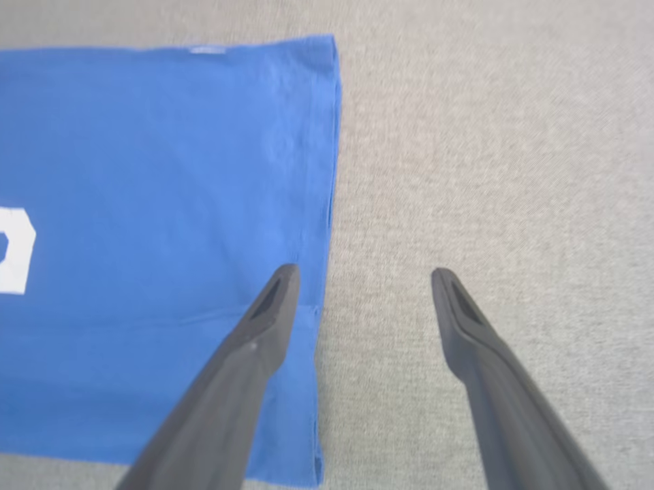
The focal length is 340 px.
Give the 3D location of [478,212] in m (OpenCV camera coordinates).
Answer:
(0.091, -0.019, 0.194)

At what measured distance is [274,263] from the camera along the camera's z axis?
0.638ft

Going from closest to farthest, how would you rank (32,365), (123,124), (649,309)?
(649,309) < (32,365) < (123,124)

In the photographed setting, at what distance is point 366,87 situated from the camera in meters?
0.223

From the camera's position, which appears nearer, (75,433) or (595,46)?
(75,433)

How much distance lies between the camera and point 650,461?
0.159 meters

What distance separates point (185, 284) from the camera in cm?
19.7

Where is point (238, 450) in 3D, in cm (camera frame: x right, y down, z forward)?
(-1.8, 4.2, 6.9)

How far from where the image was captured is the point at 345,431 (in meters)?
0.175

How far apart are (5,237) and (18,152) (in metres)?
0.059

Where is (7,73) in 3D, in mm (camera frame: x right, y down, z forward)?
(-235, -127, 250)

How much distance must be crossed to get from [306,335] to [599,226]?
0.186 metres

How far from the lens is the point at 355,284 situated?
0.618ft

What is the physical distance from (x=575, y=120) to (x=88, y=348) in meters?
0.332

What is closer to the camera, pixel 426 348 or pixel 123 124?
pixel 426 348

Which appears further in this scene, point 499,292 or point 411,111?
point 411,111

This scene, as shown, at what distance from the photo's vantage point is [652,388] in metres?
0.167

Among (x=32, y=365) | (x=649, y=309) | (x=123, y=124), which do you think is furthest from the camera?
(x=123, y=124)

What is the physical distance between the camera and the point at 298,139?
214 mm

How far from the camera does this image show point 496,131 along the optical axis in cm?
20.8

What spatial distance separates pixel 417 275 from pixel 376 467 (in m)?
0.102

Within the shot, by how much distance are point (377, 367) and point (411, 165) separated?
120 mm

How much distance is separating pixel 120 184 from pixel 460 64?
0.778 ft
